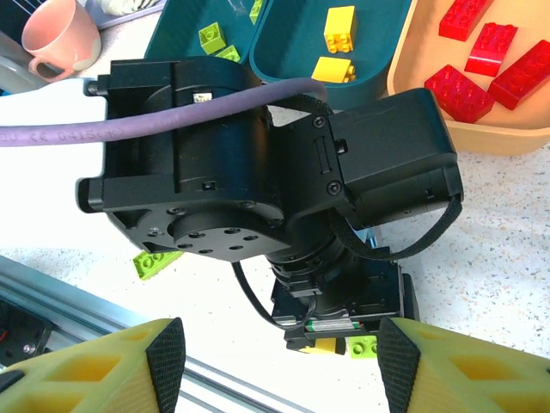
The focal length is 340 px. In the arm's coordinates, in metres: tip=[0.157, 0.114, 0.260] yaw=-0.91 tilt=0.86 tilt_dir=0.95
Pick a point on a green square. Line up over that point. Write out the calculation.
Green square: at (363, 348)
Where the gripper would land: (353, 334)
Error right in the picture: about -0.001 m
Error up in the picture: about -0.012 m
Picture right, in the arm's axes = (cos(yaw), sin(yaw)) = (cos(-0.91), sin(-0.91)) = (0.614, -0.790)
Picture up, in the arm's axes = (-sin(yaw), cos(yaw)) = (0.790, 0.614)
Move = error right * picture right + error up * picture up = -0.001 * (0.614, -0.790) + (-0.012) * (0.790, 0.614) = (-0.010, -0.007) m
Target = tip + move = (0.157, 0.114) + (-0.010, -0.007) = (0.147, 0.107) m
Distance to move = sqrt((-0.010)^2 + (-0.007)^2) = 0.012 m
Lined up already (within 0.02 m)? 0.012 < 0.02, so yes
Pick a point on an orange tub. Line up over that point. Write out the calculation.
Orange tub: at (520, 131)
Where the gripper would land: (353, 334)
Error right in the picture: about 0.141 m
Error up in the picture: about 0.150 m
Picture right, in the arm's axes = (cos(yaw), sin(yaw)) = (cos(-0.91), sin(-0.91)) = (0.614, -0.790)
Picture up, in the arm's axes = (-sin(yaw), cos(yaw)) = (0.790, 0.614)
Move = error right * picture right + error up * picture up = 0.141 * (0.614, -0.790) + 0.150 * (0.790, 0.614) = (0.205, -0.019) m
Target = tip + move = (0.157, 0.114) + (0.205, -0.019) = (0.362, 0.095) m
Distance to move = sqrt(0.205^2 + (-0.019)^2) = 0.206 m
Lined up already (within 0.02 m)? 0.206 >= 0.02, so no
